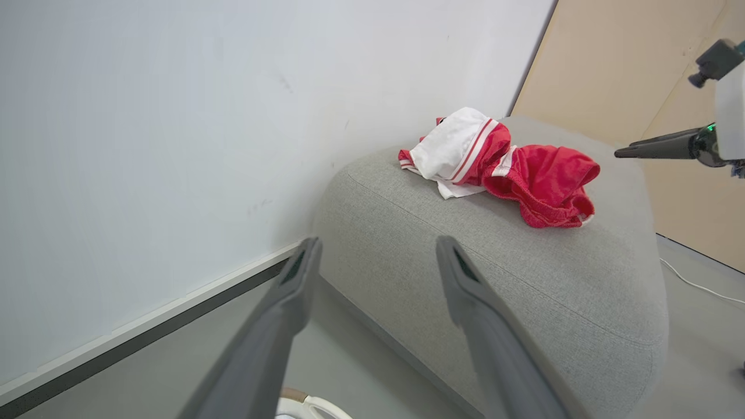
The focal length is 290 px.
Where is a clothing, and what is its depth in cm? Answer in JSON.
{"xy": [464, 156], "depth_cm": 41.7}
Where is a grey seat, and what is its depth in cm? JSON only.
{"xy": [575, 277], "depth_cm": 35.0}
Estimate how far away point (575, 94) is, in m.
1.278
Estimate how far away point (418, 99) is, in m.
0.804
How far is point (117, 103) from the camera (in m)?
0.321
